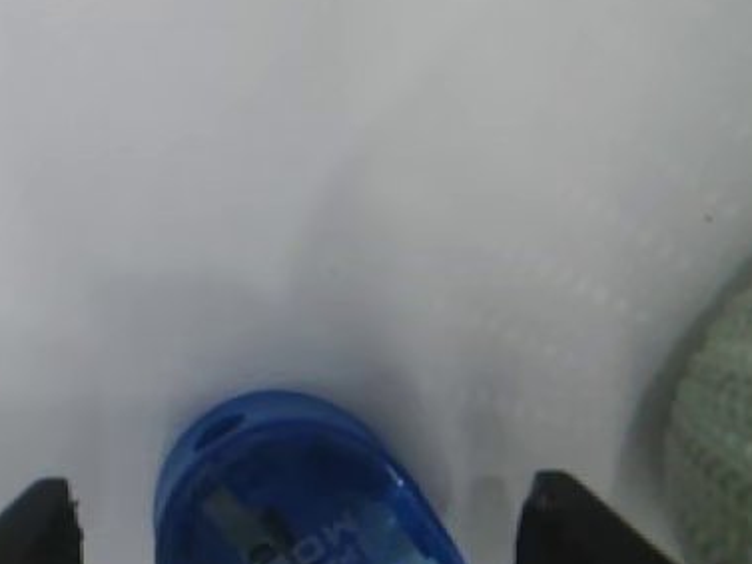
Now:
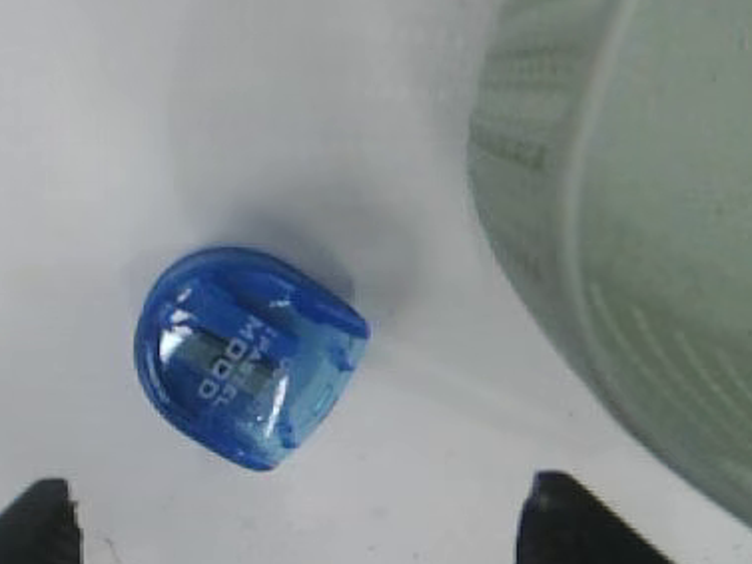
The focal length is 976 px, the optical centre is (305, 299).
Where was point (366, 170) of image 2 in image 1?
[523, 374]
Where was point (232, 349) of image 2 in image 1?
[302, 549]
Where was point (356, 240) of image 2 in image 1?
[476, 454]
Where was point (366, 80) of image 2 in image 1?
[568, 268]
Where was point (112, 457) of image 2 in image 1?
out of view
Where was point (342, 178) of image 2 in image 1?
[492, 372]
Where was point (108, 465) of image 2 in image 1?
out of view
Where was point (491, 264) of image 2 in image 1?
hidden
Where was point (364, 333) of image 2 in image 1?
out of view
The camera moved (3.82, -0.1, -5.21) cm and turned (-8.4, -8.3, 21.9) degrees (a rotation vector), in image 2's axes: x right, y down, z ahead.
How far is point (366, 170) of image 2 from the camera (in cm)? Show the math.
Same point in image 1: (523, 374)
Lens distortion: small
With the camera's turn undone = (523, 374) rotated by (8.4, 8.3, -21.9) degrees = (661, 115)
Shift in x = 661 − 366 = 295 px
Pixels from centre = 661 − 305 = 356 px
Depth = (focal length × move right − pixels from centre × move ahead) / shift = (976 × 3.82 − 356 × (-5.21)) / 295 = (3728.32 − (-1854.76)) / 295 = 5583.08 / 295 = 18.9 cm
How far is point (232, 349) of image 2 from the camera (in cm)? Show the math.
Same point in image 1: (302, 549)
Lens distortion: small
With the camera's turn undone = (302, 549) rotated by (8.4, 8.3, -21.9) degrees = (506, 364)
Shift in x = 506 − 232 = 274 px
Pixels from centre = 506 − 305 = 201 px
Depth = (focal length × move right − pixels from centre × move ahead) / shift = (976 × 3.82 − 201 × (-5.21)) / 274 = (3728.32 − (-1047.21)) / 274 = 4775.53 / 274 = 17.4 cm
